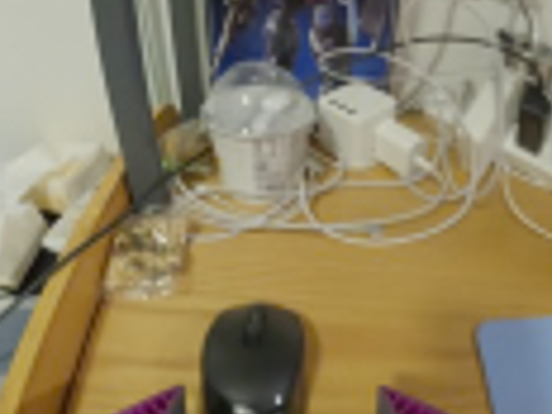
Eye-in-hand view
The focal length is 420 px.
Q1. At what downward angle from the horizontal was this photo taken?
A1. approximately 40°

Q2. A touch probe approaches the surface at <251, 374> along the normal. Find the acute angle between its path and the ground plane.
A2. approximately 82°

